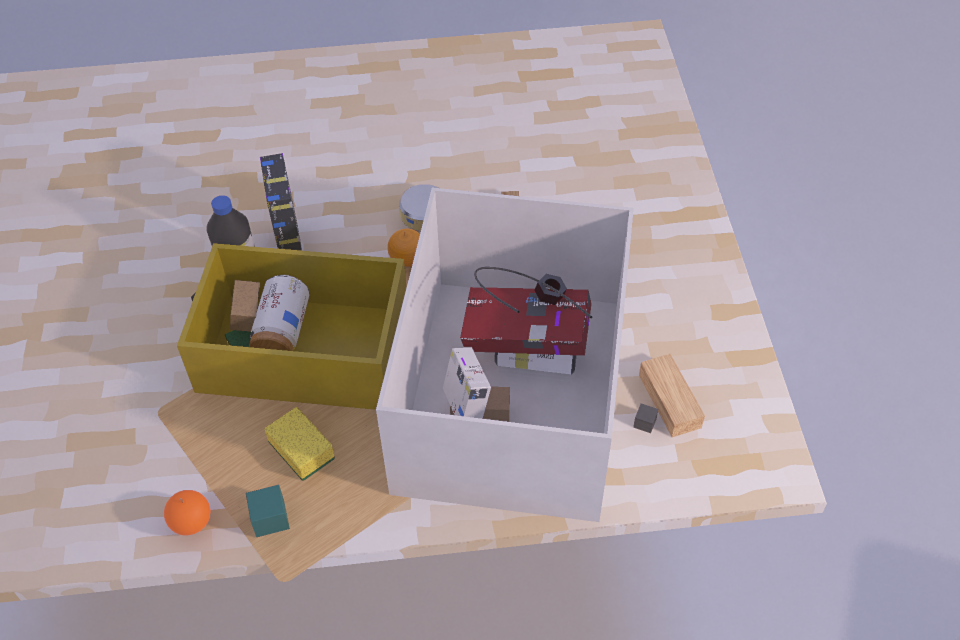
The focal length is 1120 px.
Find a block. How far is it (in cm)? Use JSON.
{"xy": [671, 395], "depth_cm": 165.7}
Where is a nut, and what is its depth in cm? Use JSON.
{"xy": [548, 294], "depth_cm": 162.4}
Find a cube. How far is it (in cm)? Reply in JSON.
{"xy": [645, 418], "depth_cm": 164.1}
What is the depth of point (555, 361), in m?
1.68
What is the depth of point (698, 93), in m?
3.24
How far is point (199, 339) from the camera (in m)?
1.69
